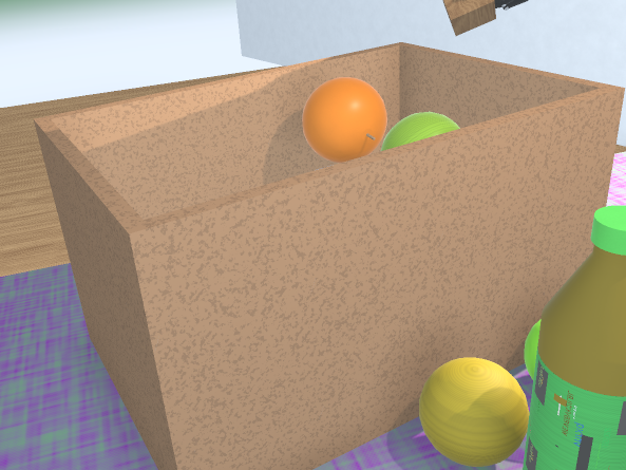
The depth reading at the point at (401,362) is 48 centimetres.
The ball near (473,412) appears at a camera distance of 43 centimetres.
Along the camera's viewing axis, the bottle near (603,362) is 34 centimetres out.
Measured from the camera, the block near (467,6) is 68 centimetres away.
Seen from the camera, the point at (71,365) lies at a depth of 59 centimetres.
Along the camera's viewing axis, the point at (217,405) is 40 centimetres out.
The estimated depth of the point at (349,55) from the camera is 66 centimetres.
